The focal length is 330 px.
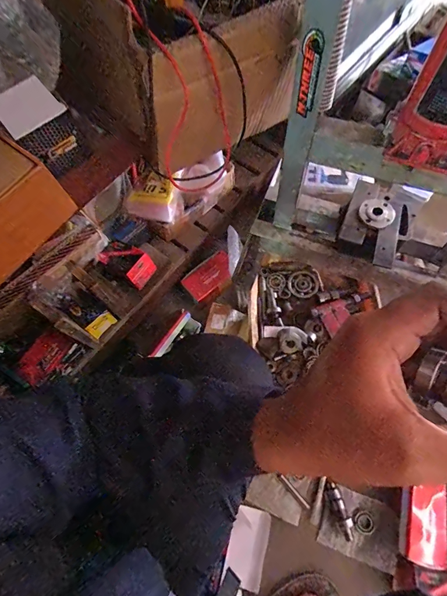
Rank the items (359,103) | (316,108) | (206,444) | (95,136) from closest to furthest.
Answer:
(95,136) < (316,108) < (206,444) < (359,103)

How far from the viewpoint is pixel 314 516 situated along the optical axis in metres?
0.621

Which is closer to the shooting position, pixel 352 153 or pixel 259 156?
pixel 352 153

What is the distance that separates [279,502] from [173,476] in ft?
0.934

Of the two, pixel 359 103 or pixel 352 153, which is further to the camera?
pixel 359 103

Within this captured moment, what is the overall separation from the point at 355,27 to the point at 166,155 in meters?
1.029

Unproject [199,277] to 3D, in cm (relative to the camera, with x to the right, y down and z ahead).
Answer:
(-5.5, -4.7, 75.7)

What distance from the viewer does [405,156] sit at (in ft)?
1.255

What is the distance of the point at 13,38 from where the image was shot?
0.258 m

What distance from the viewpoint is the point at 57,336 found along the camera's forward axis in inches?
23.03

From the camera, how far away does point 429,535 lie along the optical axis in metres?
0.551

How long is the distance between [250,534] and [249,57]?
730 mm

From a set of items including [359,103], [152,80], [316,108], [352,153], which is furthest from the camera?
[359,103]

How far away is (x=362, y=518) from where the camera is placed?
0.617 m

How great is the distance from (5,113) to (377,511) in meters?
0.807

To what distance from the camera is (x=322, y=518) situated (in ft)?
2.022

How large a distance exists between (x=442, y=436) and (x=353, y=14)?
1280mm

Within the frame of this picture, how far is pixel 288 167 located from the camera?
0.477 metres

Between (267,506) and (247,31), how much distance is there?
0.739m

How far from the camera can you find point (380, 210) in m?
0.540

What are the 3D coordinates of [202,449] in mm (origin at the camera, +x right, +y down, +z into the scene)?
(-31, 224, 491)

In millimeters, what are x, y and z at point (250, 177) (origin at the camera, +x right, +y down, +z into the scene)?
(63, -280, 771)

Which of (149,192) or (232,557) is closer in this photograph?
(232,557)
